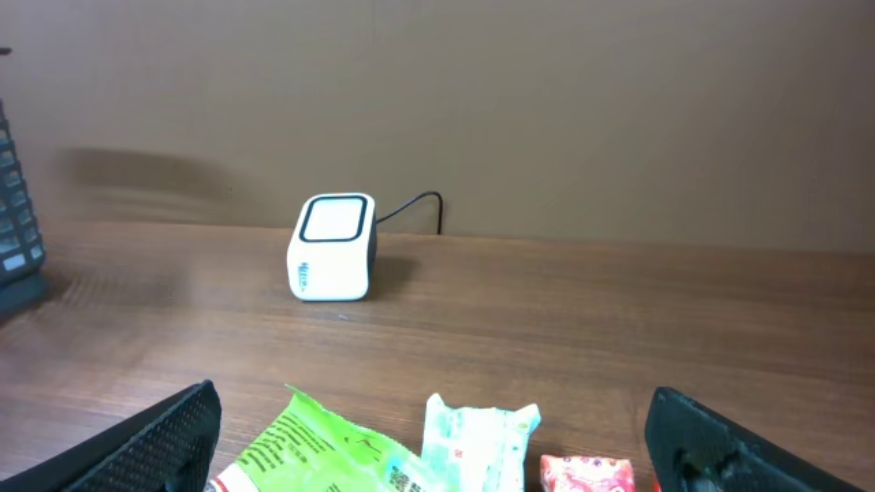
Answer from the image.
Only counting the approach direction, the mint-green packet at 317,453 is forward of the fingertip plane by 11.5 cm.
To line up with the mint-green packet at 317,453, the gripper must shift left.
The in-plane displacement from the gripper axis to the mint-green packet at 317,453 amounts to 6.9 cm left and 15.0 cm down.
